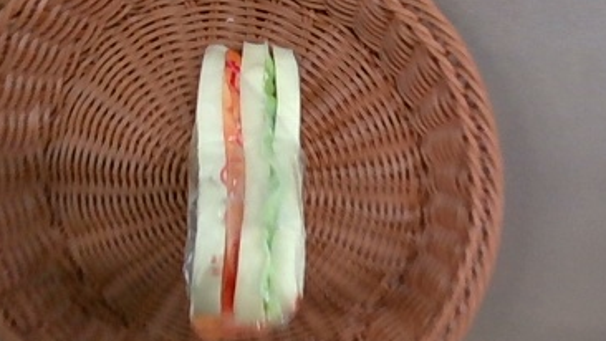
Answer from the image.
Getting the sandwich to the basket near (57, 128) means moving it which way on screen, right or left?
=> left
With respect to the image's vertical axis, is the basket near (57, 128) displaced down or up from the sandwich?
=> up
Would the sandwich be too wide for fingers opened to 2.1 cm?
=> yep
